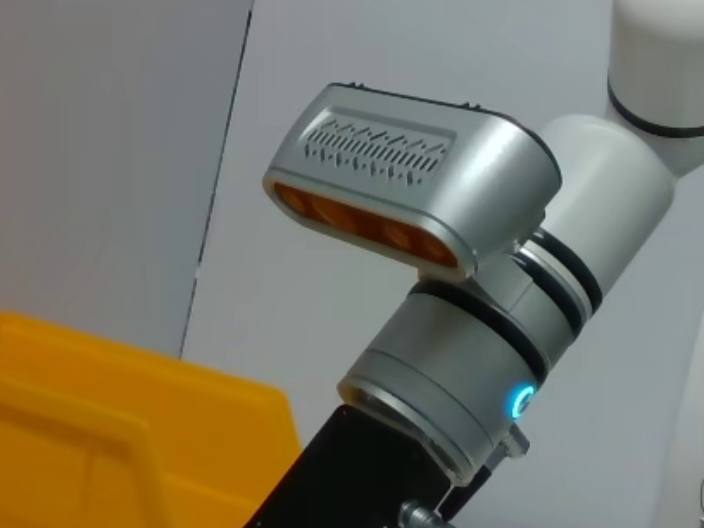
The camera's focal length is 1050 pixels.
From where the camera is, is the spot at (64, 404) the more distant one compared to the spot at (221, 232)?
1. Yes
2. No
2
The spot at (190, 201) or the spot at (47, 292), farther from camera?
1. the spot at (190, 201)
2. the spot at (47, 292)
1
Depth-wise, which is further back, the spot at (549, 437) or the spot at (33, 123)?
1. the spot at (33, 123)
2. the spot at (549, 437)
2
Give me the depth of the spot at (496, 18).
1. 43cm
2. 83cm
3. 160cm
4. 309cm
2
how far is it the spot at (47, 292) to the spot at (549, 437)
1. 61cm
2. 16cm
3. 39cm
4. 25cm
3
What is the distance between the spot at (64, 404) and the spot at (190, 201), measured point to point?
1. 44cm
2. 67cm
1
